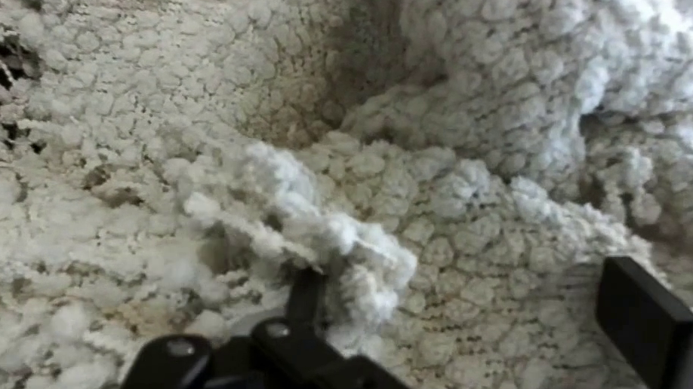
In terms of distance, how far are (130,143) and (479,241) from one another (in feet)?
0.494

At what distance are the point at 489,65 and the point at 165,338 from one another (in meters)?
0.118

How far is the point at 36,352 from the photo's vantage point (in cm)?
16.0

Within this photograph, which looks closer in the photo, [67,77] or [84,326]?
[84,326]

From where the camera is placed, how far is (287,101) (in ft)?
0.761

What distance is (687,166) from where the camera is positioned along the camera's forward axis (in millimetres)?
168

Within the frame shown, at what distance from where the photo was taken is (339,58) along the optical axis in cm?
22.9

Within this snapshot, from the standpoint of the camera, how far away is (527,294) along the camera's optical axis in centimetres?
16.2

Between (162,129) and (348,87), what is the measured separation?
0.259 ft

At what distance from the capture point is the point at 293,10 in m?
0.226

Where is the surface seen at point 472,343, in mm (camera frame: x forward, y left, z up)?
(159, -37, -44)

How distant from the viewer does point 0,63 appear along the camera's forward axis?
0.890 feet

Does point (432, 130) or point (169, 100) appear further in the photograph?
point (169, 100)

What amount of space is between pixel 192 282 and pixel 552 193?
0.118 m

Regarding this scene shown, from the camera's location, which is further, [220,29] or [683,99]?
[220,29]

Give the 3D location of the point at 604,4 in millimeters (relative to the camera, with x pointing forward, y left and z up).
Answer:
(161, -75, 55)

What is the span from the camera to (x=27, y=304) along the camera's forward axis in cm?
17.0

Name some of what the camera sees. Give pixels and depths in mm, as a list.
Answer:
- blanket [478, 209]: 173 mm
